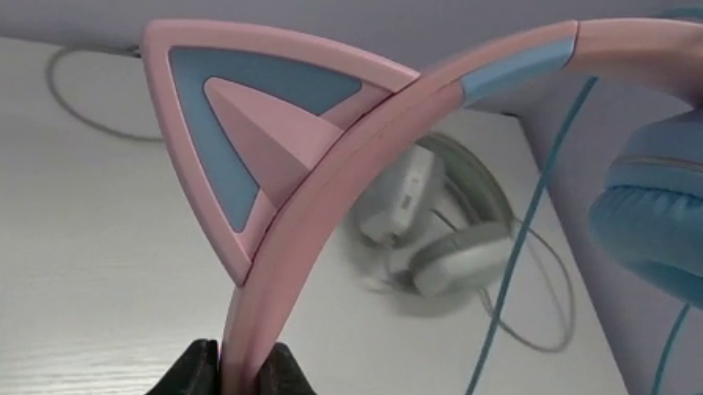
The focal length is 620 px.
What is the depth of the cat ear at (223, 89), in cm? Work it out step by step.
Physical size ≈ 4.0 cm
Edges: (148, 25), (314, 166)
Size in the image = √((314 − 148)² + (166 − 25)²) = 218 px
Depth = focal length × physical size ÷ size in the image = 620 × 4.0 ÷ 218 = 11.4 cm
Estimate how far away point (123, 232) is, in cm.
52.2
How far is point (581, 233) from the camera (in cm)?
80.9
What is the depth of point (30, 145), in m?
0.513
